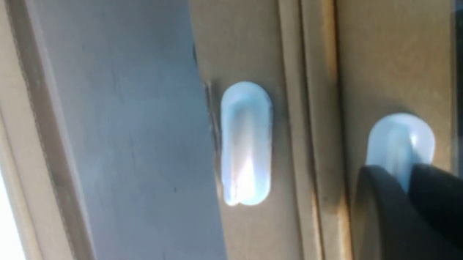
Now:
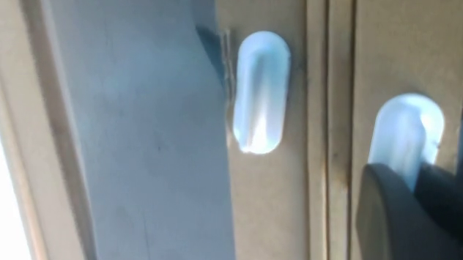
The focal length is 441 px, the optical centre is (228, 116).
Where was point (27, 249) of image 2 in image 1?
out of view
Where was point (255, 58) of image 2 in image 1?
[228, 111]
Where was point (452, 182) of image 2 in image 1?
on the gripper
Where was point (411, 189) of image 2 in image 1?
on the gripper
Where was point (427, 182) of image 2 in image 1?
on the gripper
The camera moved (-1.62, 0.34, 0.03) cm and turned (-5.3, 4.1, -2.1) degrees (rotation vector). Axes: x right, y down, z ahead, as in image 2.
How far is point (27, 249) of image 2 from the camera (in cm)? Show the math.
In image 1: out of view, so can't triangulate
Depth by eye ≈ 20.7 cm
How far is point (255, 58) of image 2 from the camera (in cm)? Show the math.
In image 1: (228, 111)
Lens distortion: small
Corrected for the turn = (228, 111) rotated by (5.3, -4.1, 2.1) degrees = (197, 69)
Shift in x = 197 − 255 = -58 px
Pixels from centre = 197 − 228 = -31 px
Depth = (focal length × move right − pixels from centre × move ahead) / shift = (441 × (-1.62) − (-31) × 0.03) / (-58) = (-714.42 − (-0.93)) / (-58) = -713.49 / (-58) = 12.3 cm
